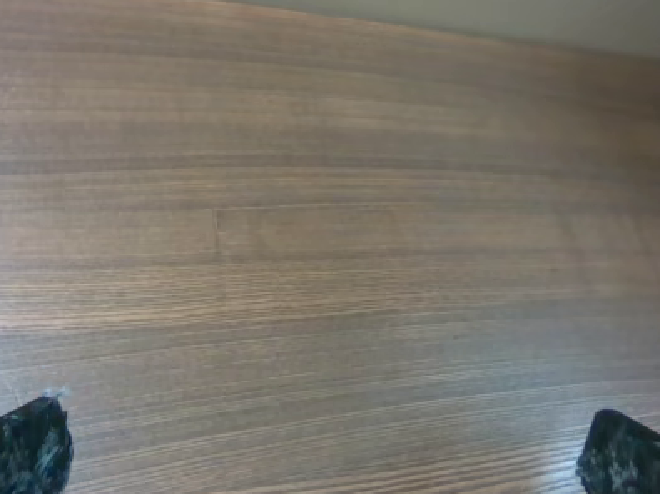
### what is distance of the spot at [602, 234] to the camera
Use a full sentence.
The image puts the spot at [602, 234] at a depth of 59.5 centimeters.

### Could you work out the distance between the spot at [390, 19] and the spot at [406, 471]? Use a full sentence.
The real-world distance between the spot at [390, 19] and the spot at [406, 471] is approximately 52.8 centimeters.

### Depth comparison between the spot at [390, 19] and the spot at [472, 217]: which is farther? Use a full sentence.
Between the spot at [390, 19] and the spot at [472, 217], the object deeper in the scene is the spot at [390, 19].

